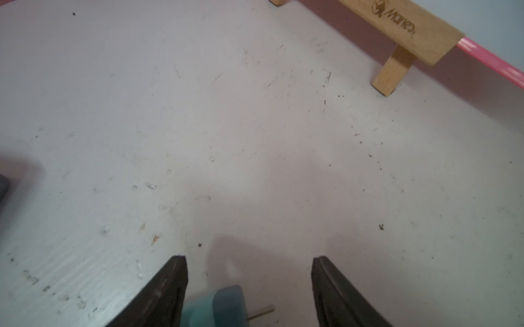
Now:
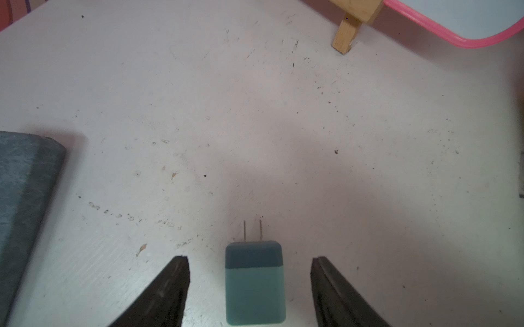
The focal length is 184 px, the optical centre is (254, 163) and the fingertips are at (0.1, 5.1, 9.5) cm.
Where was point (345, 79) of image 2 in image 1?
[389, 127]
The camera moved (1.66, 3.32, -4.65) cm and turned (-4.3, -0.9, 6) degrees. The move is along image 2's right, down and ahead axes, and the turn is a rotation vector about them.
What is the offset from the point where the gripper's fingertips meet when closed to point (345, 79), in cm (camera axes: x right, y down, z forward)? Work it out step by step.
Same point in image 1: (389, 127)
Lens distortion: small
With the camera's turn undone = (389, 127) rotated by (4.3, 0.9, -6) degrees = (391, 97)
Shift in x = 391 - 345 = 46 px
Pixels from centre = 391 - 254 = 137 px
Depth = (focal length * move right - pixels from centre * move ahead) / shift = (184 * 1.66 - 137 * (-4.65)) / 46 = (305.44 - (-637.05)) / 46 = 942.49 / 46 = 20.5 cm
Right of the camera ~ 10.2 cm
Down from the camera ~ -8.8 cm
Offset = (right, down, depth) - fingertips = (10.2, -8.8, 20.5) - (0.1, 5.1, 9.5) = (10.1, -13.9, 11.0) cm
Is that point where the fingertips would close? no
